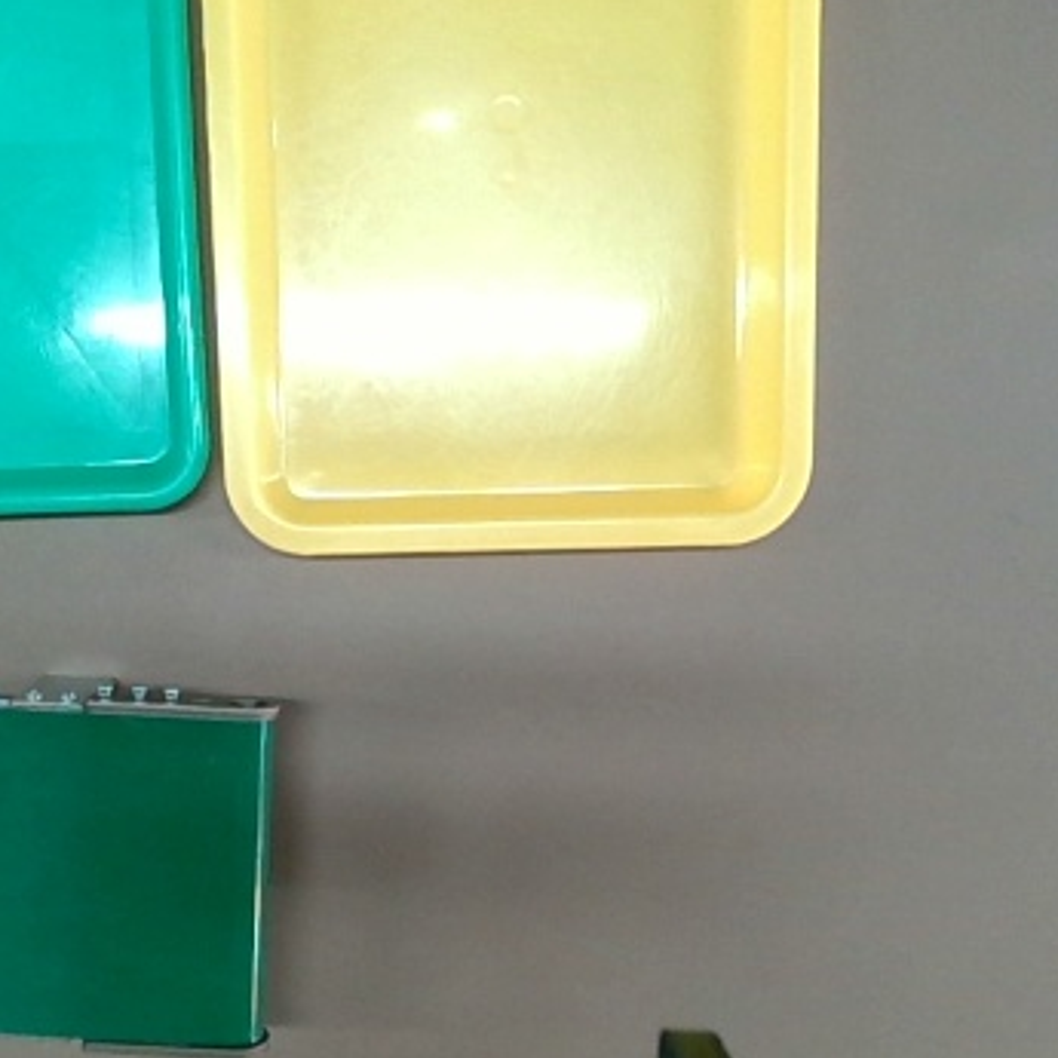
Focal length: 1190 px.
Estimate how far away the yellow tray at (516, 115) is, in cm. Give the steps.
Real size ≈ 26.4 cm
Edge pixels: (216, 220), (814, 220)
Size in pixels = 814 - 216 = 598 px
Distance from the camera = focal length · real size / size in pixels = 1190 · 26.4 / 598 = 52.5 cm
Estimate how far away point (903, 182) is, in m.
0.54
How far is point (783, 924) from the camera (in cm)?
59.1
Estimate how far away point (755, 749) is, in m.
0.58
